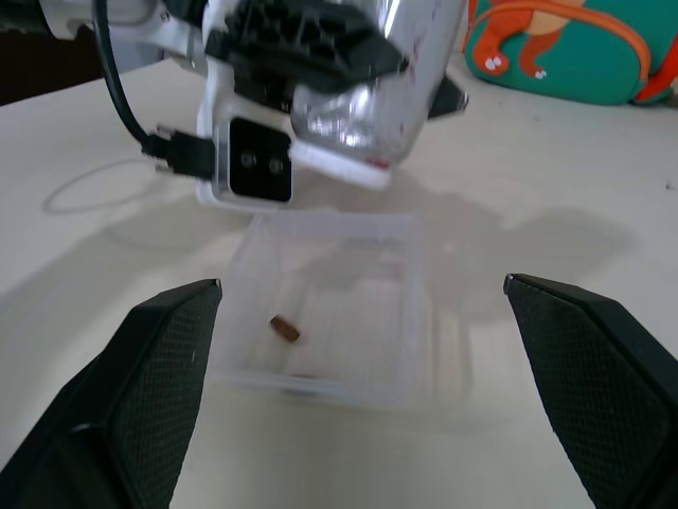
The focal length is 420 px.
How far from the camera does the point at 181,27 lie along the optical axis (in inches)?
9.26

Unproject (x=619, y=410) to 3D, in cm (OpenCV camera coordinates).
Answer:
(4.5, 2.5, 6.4)

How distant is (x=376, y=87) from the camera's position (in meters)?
0.155

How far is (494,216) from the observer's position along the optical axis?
33.7cm

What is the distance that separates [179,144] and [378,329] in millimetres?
154

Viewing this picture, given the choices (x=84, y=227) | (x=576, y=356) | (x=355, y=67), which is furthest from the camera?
(x=84, y=227)

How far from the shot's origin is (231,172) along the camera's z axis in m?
0.207

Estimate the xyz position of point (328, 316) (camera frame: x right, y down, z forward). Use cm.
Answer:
(-0.1, 4.1, 27.0)

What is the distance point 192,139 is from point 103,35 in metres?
0.056

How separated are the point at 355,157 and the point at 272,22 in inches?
2.31

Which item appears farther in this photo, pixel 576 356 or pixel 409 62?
pixel 409 62

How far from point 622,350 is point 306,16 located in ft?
0.460

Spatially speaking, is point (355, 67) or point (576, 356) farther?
point (355, 67)

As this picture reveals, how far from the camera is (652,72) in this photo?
0.459m

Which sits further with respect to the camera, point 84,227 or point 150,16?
point 84,227

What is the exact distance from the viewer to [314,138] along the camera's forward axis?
0.172 metres

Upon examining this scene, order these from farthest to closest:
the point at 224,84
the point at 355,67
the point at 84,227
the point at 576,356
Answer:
the point at 84,227 → the point at 224,84 → the point at 355,67 → the point at 576,356

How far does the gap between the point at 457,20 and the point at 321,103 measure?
6.0 centimetres

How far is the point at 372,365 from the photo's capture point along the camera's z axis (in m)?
0.241

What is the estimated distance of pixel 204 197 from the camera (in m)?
0.221

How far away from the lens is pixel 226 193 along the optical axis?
21.1 centimetres

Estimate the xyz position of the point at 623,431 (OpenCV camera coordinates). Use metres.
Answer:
(0.045, 0.027, 0.063)

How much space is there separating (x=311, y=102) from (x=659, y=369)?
142mm
